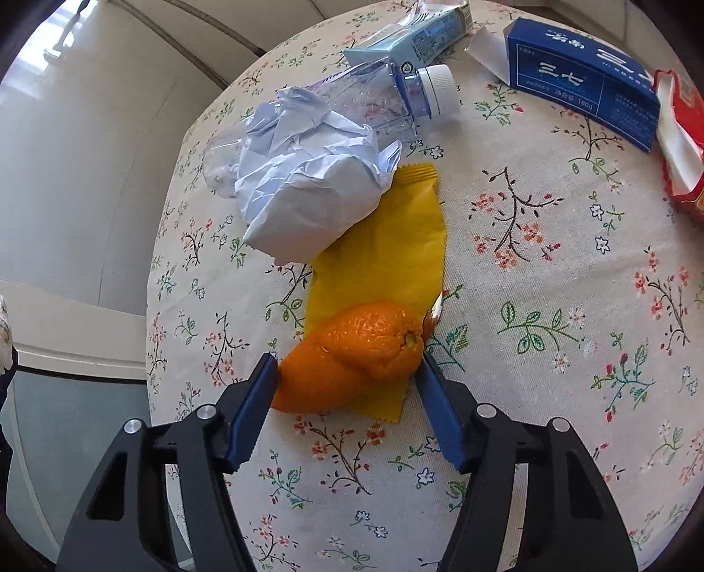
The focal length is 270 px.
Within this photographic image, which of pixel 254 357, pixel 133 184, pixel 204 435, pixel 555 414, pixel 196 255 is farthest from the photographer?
pixel 133 184

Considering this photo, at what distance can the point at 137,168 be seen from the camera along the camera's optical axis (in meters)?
0.37

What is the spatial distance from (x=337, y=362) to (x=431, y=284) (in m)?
0.06

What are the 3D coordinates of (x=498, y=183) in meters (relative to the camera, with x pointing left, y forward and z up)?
(-0.078, 0.116, 0.055)

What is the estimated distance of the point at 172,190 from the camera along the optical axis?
287 millimetres

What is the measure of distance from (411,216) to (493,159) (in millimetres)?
60

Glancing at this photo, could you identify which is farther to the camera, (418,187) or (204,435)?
(418,187)

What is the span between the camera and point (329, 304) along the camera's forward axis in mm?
137

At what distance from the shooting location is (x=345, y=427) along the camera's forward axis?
0.420 ft

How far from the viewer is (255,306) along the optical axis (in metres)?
0.17

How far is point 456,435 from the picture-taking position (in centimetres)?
6.8

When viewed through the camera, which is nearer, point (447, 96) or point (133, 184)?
point (447, 96)

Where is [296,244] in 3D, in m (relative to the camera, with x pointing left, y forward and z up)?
(0.020, 0.107, 0.019)

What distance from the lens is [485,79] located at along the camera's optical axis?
126 mm

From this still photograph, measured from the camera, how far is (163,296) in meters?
0.23

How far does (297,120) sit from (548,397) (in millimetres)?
167

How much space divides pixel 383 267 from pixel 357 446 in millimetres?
91

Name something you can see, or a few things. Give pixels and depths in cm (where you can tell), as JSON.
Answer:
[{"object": "dark blue box", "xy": [585, 83]}, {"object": "clear plastic bottle", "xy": [378, 101]}, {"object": "orange peel", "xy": [361, 347], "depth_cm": 9.6}, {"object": "red packet", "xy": [681, 145]}, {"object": "light blue carton", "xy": [418, 31]}, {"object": "yellow wrapper", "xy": [387, 246], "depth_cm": 12.5}]
